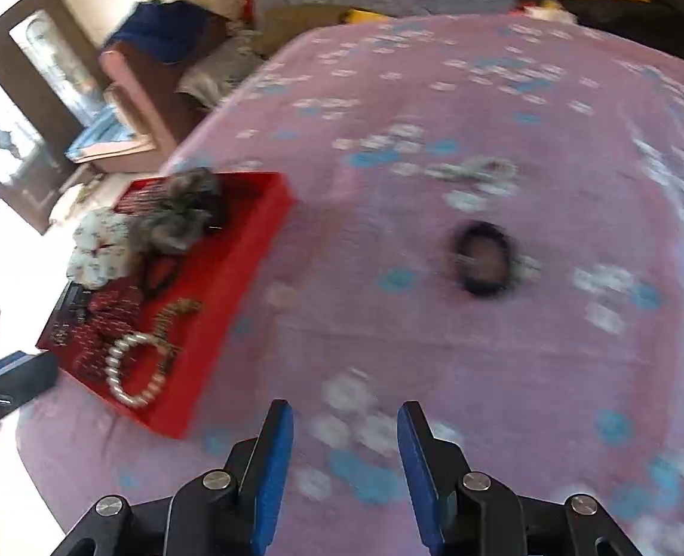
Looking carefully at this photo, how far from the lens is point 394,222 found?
11.30 inches

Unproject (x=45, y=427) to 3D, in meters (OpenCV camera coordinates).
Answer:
(-0.323, 0.150, 0.275)

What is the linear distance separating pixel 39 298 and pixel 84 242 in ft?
8.351

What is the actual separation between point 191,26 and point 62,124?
7.019 feet

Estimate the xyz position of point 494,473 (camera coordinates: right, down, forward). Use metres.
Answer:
(0.085, 0.105, 0.169)

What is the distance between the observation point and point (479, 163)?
0.298 meters

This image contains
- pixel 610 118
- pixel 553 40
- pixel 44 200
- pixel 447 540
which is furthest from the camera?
pixel 44 200

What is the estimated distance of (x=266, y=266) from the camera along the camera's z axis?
0.988ft

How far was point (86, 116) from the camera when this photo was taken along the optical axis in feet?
8.787

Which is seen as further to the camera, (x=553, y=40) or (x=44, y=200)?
(x=44, y=200)

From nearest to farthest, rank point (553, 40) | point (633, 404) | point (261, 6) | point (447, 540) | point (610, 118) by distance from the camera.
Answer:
1. point (447, 540)
2. point (633, 404)
3. point (610, 118)
4. point (553, 40)
5. point (261, 6)

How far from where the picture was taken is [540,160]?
0.283 metres

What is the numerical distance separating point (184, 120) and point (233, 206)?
169.4 cm

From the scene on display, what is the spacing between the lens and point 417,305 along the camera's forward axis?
9.50 inches

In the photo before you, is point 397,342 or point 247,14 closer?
point 397,342

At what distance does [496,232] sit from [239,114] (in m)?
0.408

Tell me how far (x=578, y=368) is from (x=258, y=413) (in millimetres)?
209

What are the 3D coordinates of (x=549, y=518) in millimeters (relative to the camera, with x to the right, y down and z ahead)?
(47, 53, 60)

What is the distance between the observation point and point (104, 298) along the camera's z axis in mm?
293

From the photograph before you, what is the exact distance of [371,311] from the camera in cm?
24.9

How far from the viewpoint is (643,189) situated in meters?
0.235

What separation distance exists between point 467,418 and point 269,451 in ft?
0.471

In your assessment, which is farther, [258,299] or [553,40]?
[553,40]
